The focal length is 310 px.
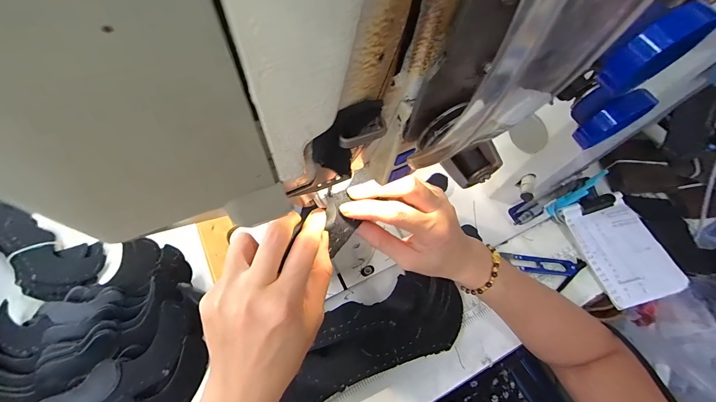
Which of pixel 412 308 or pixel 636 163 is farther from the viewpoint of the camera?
pixel 636 163

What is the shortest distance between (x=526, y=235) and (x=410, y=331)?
0.793 ft

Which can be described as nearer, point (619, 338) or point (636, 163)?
point (619, 338)

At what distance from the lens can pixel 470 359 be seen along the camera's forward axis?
372 millimetres

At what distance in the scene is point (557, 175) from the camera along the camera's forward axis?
1.630ft

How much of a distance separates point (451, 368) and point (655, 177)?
1.598 feet

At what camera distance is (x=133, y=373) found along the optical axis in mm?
331

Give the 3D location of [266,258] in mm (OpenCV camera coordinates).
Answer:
(-57, 36, 193)

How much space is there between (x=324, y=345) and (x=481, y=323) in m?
0.199

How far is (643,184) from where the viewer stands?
20.45 inches

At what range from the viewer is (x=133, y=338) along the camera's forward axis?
1.159 ft

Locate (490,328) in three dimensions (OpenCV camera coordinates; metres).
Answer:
(0.166, 0.160, 0.389)

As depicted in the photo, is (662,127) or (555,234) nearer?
(555,234)

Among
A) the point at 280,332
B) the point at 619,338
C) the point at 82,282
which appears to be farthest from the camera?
the point at 82,282

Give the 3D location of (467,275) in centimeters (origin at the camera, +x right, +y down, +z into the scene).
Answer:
(10.2, 7.0, 29.0)

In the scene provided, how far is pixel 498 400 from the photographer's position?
1.670 ft

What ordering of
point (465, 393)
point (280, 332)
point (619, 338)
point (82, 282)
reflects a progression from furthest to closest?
point (465, 393), point (82, 282), point (619, 338), point (280, 332)

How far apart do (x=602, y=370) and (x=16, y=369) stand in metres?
0.636

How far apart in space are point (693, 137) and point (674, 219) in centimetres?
13.1

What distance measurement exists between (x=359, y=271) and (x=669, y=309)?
79.8cm

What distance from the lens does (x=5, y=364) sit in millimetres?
347

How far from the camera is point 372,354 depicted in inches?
13.34

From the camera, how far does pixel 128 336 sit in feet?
1.154
